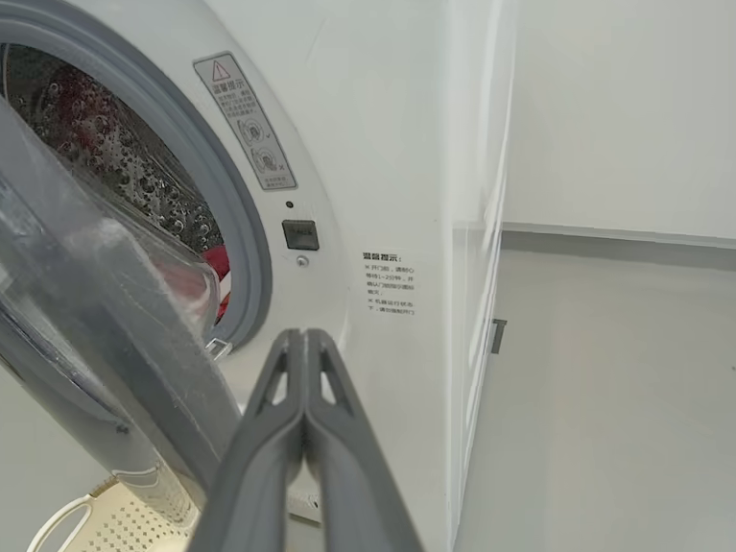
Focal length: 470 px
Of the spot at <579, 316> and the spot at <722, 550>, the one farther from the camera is the spot at <579, 316>.
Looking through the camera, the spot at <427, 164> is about 192 millimeters away.
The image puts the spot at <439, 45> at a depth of 165 millimeters.
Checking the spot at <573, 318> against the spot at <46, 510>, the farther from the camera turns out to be the spot at <573, 318>.
